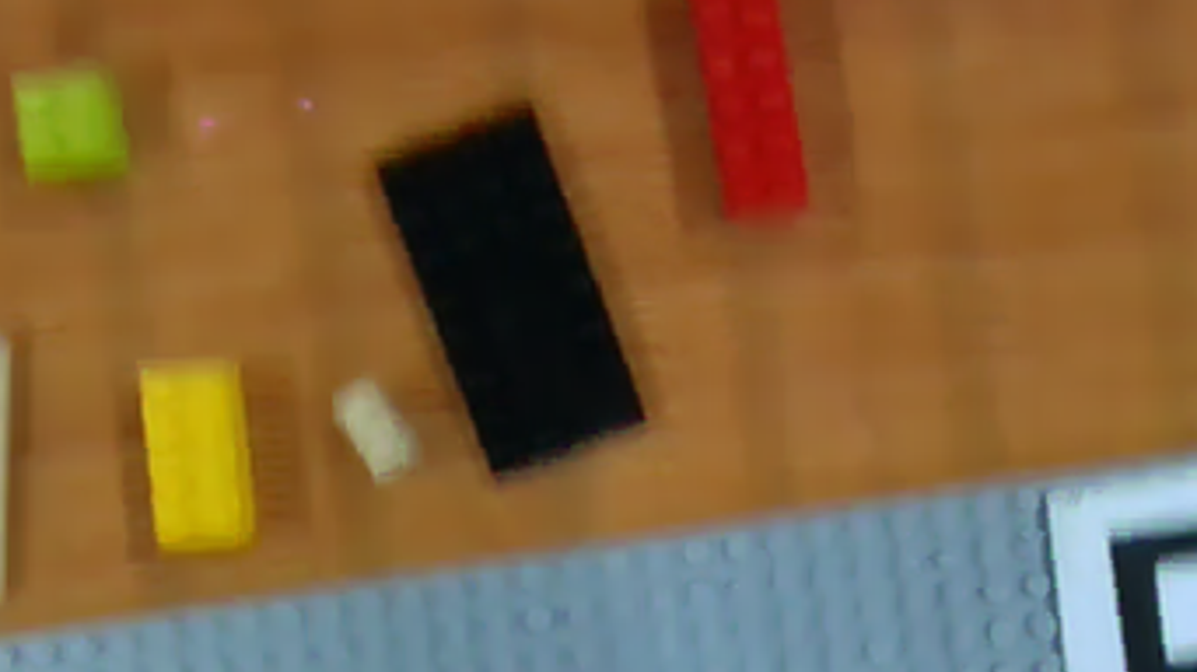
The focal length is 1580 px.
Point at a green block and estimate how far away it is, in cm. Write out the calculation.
Position in the image: (64, 99)
Endpoints: (63, 72), (78, 179)
Apparent size = sqrt((78 - 63)**2 + (179 - 72)**2) = 108 px
Physical size ~ 2.2 cm
Depth = focal length * physical size / apparent size = 1580 * 2.2 / 108 = 32.2 cm
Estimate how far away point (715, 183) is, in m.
0.327
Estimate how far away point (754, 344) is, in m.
0.326
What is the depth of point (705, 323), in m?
0.327
